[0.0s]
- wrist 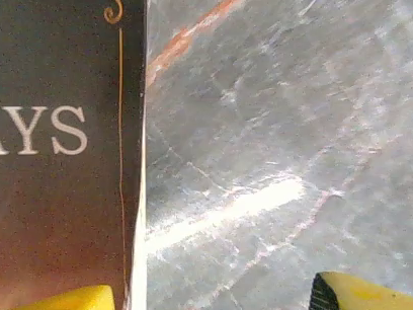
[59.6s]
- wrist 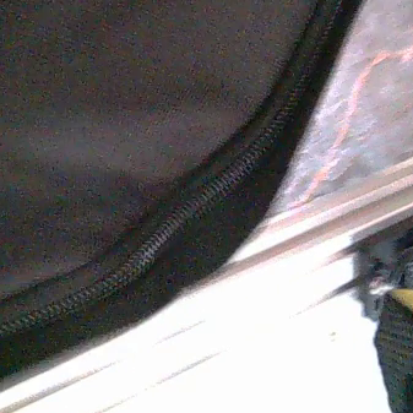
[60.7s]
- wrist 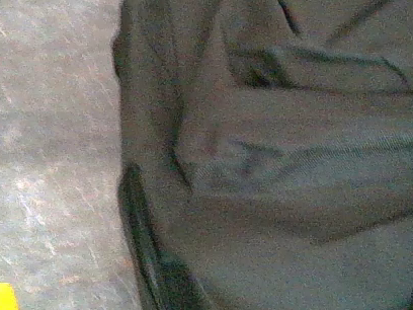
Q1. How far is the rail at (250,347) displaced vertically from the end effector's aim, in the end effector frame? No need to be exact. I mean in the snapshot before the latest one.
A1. Move 0.19 m down.

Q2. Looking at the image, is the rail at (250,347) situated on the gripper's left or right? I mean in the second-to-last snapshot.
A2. The answer is right.

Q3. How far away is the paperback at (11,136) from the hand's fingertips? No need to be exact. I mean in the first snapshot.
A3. I estimate 0.07 m.

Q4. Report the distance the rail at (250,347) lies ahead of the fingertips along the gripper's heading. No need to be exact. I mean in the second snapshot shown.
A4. 0.16 m or so.

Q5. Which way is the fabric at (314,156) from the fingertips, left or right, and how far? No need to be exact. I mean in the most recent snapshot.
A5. Close to 0.06 m to the right.

